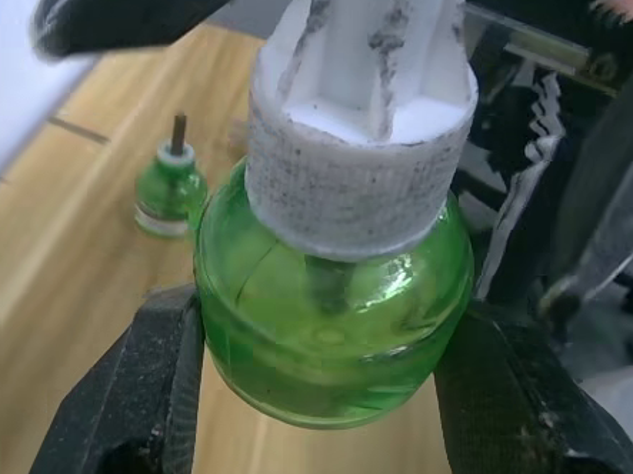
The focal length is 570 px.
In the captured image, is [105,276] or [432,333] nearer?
[432,333]

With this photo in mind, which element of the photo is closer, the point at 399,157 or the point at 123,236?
the point at 399,157

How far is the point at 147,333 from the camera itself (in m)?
0.08

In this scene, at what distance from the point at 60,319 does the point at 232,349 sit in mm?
250

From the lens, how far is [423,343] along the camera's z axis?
3.13 inches

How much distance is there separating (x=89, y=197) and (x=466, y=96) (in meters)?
0.34

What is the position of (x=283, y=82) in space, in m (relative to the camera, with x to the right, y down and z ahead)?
(-0.004, -0.016, 0.061)

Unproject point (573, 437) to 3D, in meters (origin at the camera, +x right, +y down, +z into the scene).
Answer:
(0.029, 0.022, 0.063)

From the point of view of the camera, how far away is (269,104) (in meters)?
0.06

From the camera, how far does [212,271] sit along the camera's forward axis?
0.260 ft

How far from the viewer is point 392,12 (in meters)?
0.06

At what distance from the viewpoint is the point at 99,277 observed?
319 mm

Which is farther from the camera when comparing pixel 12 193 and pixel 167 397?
pixel 12 193

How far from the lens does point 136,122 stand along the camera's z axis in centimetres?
41.4

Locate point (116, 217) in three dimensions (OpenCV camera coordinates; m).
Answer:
(-0.128, -0.012, 0.354)

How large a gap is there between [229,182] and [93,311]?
0.825 ft

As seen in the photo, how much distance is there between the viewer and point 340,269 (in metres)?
0.07

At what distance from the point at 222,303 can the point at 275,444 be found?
0.741 ft

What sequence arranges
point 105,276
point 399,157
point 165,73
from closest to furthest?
point 399,157 → point 105,276 → point 165,73

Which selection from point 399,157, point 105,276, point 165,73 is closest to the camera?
point 399,157

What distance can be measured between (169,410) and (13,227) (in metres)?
0.31

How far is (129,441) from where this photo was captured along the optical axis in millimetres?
59
